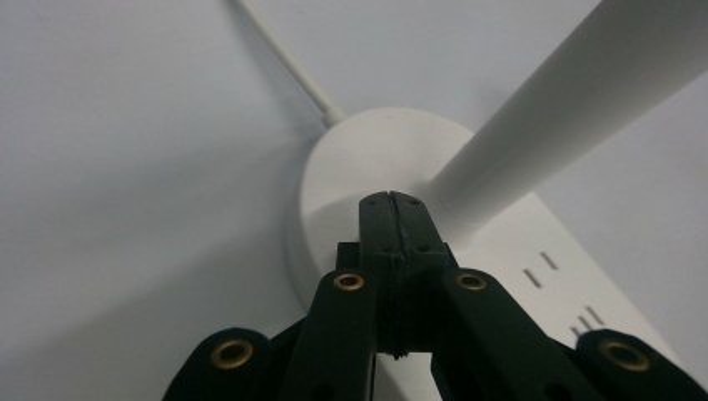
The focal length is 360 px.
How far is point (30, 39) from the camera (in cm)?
14.3
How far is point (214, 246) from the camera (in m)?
0.13
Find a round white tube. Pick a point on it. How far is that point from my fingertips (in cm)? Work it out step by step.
Where the fingertips would meet: at (385, 224), depth: about 11.4 cm
Round white tube: at (630, 55), depth: about 6.2 cm
Ahead = object depth - fingertip depth = 6.2 - 11.4 = -5.2 cm
Right of the fingertips: about 3.8 cm
Down from the fingertips: about -3.2 cm
Straight-line distance = sqrt(ahead^2 + right^2 + down^2) = sqrt((-5.2)^2 + 3.8^2 + (-3.2)^2) = 7.2 cm
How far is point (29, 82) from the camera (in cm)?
13.5
